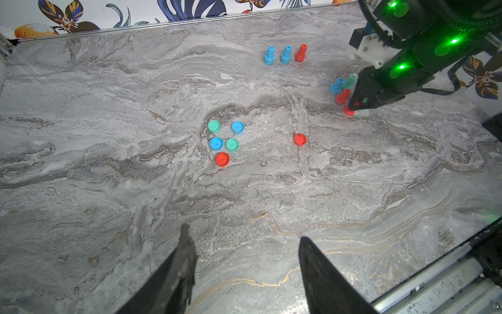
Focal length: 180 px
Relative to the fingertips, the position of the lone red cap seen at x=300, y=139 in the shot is higher.
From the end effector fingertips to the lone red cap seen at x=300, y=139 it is 12.3 inches.
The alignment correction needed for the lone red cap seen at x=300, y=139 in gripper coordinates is 4.5 inches right and 2.7 inches down.
